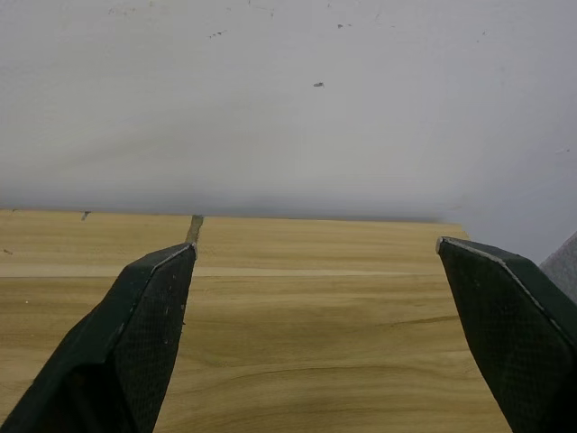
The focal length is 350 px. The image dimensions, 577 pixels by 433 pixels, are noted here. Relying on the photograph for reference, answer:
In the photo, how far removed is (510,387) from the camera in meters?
0.069

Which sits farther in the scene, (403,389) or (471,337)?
(403,389)

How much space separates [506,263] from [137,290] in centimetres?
7.6

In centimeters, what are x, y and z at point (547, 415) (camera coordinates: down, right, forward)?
(3.4, 4.5, 6.0)

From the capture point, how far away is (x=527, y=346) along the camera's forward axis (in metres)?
0.065

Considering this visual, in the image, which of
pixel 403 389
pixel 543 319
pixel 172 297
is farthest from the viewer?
pixel 403 389

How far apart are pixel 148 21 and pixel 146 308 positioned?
0.225 m

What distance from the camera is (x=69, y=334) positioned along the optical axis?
0.062 m

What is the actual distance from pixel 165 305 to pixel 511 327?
7.2 cm

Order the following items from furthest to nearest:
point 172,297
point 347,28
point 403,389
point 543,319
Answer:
point 347,28
point 403,389
point 172,297
point 543,319

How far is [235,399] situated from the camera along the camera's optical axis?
0.168 meters

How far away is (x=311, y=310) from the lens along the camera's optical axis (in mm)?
210

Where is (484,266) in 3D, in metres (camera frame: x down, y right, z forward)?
(0.011, 0.044, 0.080)

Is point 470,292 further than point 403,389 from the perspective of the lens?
No

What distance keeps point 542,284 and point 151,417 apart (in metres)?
0.083

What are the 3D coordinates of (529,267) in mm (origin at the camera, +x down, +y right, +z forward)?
(11, 51, 73)

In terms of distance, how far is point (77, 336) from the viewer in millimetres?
61

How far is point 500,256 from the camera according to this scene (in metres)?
0.077

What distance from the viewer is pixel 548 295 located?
66 mm

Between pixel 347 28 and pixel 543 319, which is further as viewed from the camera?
pixel 347 28

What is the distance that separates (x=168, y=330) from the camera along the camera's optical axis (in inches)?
3.13
